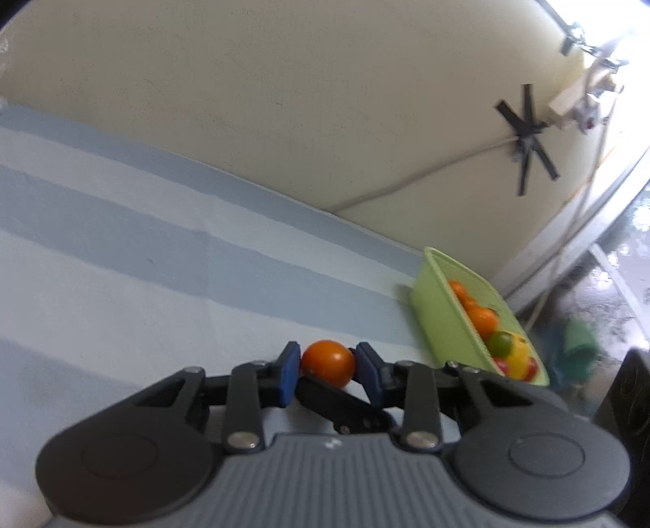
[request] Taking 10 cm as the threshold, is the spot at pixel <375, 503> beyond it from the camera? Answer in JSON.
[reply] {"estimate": false}
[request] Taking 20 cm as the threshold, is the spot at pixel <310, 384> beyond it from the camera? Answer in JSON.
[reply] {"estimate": false}
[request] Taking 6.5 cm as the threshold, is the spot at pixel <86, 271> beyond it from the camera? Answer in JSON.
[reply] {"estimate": true}
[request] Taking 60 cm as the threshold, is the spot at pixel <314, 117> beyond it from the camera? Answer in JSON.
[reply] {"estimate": false}
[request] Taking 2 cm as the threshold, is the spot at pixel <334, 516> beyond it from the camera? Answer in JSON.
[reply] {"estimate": true}
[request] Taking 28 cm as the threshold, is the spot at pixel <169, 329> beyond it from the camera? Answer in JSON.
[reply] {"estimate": false}
